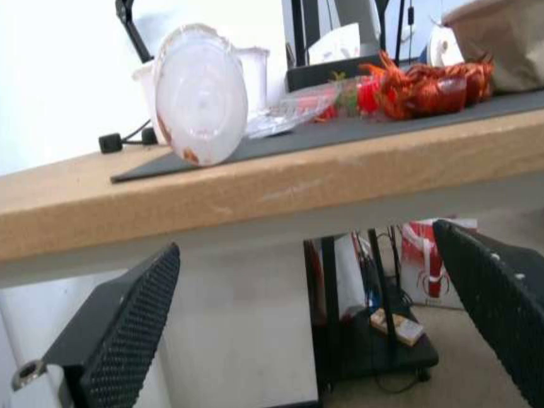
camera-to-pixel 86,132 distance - 83.6 cm
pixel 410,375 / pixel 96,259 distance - 113.3 cm
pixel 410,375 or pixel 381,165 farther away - pixel 410,375
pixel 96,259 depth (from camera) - 19.7 cm
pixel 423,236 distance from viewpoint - 132.4 cm
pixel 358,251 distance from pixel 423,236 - 32.8 cm
